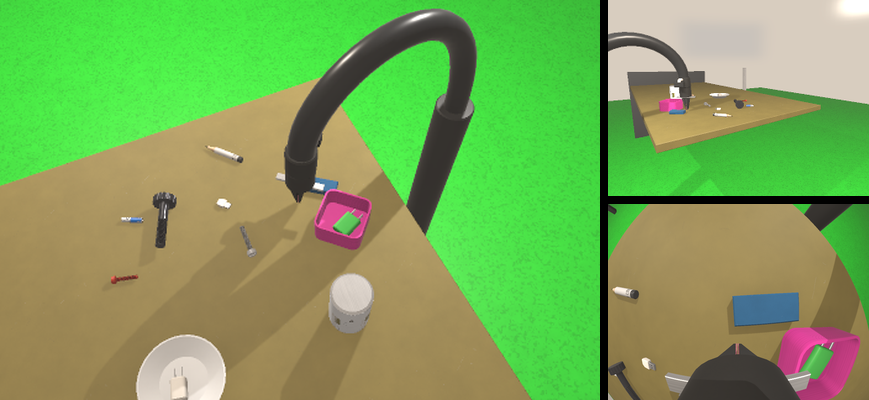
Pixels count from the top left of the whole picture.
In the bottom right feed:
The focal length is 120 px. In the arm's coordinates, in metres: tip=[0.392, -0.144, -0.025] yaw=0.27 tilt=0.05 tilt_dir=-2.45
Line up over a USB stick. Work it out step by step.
USB stick: pixel (648, 364)
Where the gripper would land: (737, 346)
Error right in the picture: about -0.150 m
Error up in the picture: about -0.048 m
Picture right, in the arm's axes = (cos(yaw), sin(yaw)) = (cos(0.27), sin(0.27)) = (0.964, 0.267)
Picture up, in the arm's axes = (-sin(yaw), cos(yaw)) = (-0.267, 0.964)
Move = error right * picture right + error up * picture up = -0.150 * (0.964, 0.267) + (-0.048) * (-0.267, 0.964) = (-0.132, -0.086) m
Target = tip + move = (0.392, -0.144) + (-0.132, -0.086) = (0.260, -0.230) m
Length of the move = sqrt((-0.132)^2 + (-0.086)^2) = 0.158 m
Lined up to begin with (within 0.02 m)? 0.158 >= 0.02, so no
